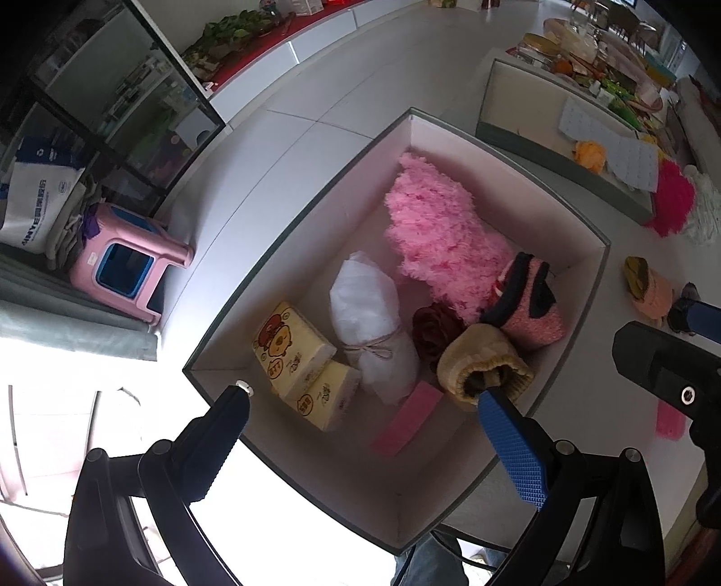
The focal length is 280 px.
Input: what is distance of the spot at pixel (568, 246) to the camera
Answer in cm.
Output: 19.0 centimeters
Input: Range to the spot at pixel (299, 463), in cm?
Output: 17.1 centimeters
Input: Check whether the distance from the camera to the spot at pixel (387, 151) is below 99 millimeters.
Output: No
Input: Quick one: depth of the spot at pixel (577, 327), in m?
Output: 0.142 meters
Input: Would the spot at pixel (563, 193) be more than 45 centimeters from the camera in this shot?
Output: No
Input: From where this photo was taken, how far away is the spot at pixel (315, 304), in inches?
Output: 10.1 inches
